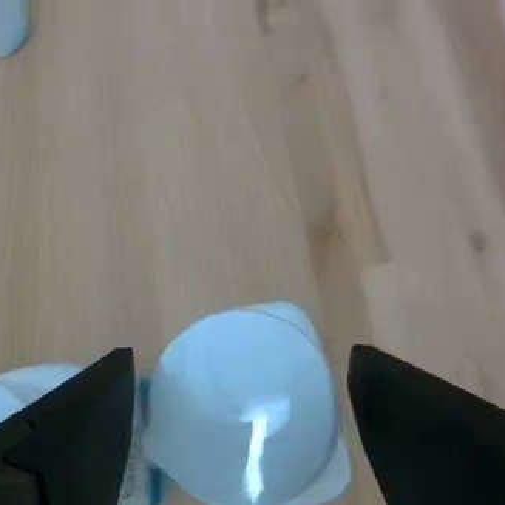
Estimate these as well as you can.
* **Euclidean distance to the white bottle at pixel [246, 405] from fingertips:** 13 millimetres
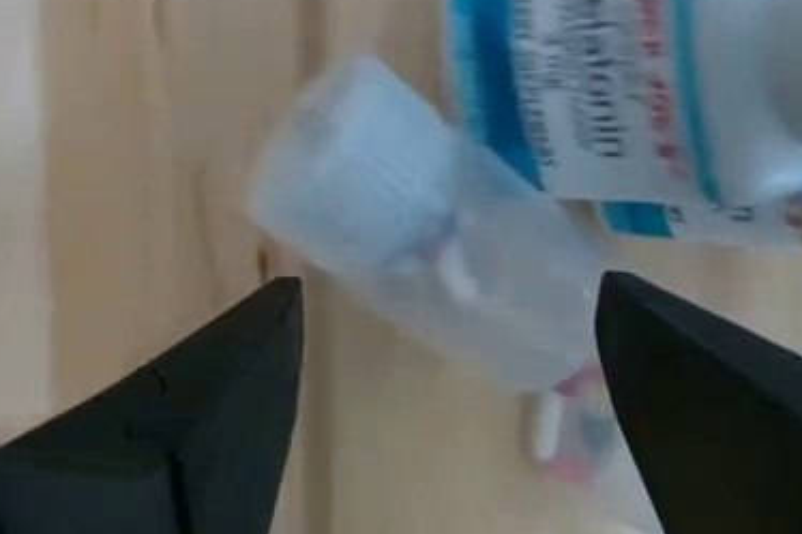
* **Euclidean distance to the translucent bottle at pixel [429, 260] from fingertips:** 13 millimetres
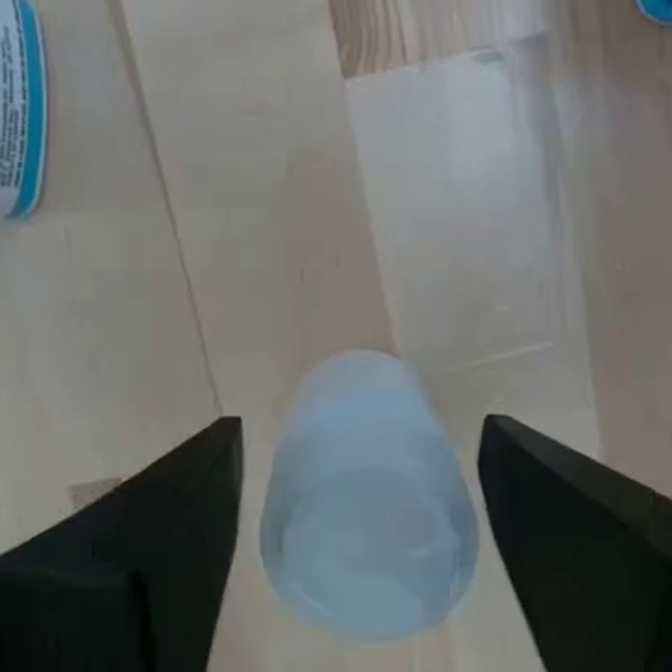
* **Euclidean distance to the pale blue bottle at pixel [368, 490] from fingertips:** 23 millimetres
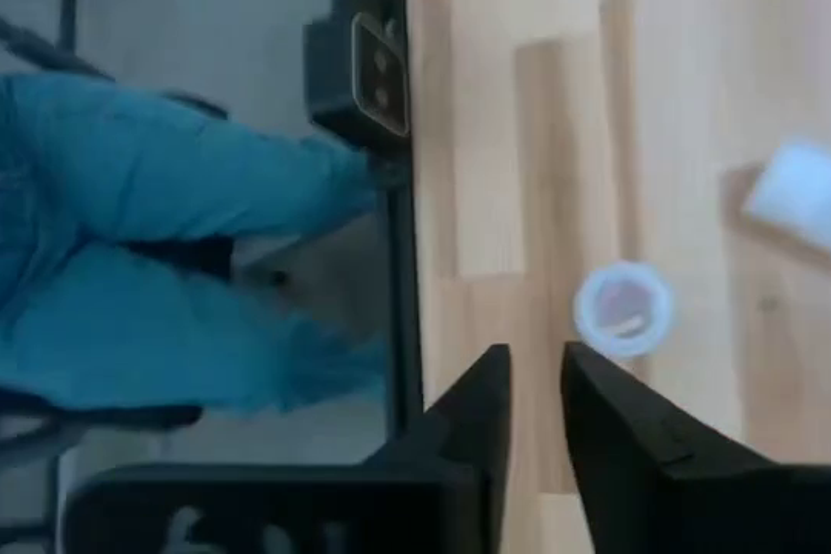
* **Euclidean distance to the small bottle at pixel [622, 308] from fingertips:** 67 millimetres
